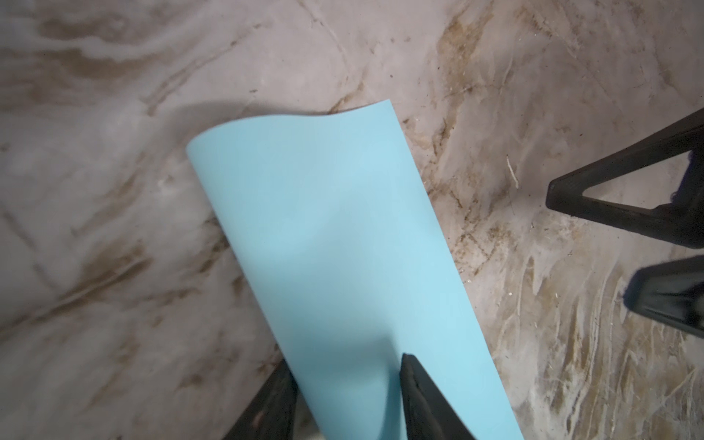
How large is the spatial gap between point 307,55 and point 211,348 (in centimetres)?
11.4

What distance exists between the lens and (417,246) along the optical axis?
0.117m

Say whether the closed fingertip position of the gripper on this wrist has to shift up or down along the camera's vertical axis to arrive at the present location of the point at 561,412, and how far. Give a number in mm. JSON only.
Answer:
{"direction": "down", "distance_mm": 53}

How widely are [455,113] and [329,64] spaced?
71mm

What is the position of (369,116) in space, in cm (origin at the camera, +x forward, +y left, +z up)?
(11.2, -1.0, 4.9)

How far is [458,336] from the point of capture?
0.123m

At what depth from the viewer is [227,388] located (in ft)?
0.293

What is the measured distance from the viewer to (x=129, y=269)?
3.20 inches

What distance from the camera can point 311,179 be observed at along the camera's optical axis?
9.7 cm

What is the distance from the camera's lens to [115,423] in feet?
0.257

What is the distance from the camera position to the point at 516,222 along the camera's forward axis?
0.473ft

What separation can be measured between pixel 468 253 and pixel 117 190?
15.0 centimetres

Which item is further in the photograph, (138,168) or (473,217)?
(473,217)

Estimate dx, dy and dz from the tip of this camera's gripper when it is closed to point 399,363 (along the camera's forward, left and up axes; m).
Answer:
(0.011, -0.023, -0.001)

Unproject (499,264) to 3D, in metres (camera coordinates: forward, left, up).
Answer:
(0.138, -0.086, -0.017)

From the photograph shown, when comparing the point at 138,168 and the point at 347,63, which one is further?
the point at 347,63

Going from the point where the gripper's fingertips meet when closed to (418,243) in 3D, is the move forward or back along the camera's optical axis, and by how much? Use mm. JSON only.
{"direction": "forward", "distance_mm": 24}

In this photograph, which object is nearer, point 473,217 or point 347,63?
point 347,63

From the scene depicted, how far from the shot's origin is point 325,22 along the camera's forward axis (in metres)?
0.108

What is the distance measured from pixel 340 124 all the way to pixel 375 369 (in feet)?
0.310

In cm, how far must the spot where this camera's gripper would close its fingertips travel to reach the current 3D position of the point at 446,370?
5.6

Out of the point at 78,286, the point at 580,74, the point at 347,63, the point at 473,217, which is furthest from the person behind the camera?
the point at 580,74

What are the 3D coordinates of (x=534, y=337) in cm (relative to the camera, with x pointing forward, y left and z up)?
(14.6, -11.1, -5.8)

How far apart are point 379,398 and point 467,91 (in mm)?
147

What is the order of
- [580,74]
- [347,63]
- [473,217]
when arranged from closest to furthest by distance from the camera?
[347,63], [473,217], [580,74]

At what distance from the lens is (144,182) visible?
0.083 meters

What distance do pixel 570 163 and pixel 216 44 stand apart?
0.694ft
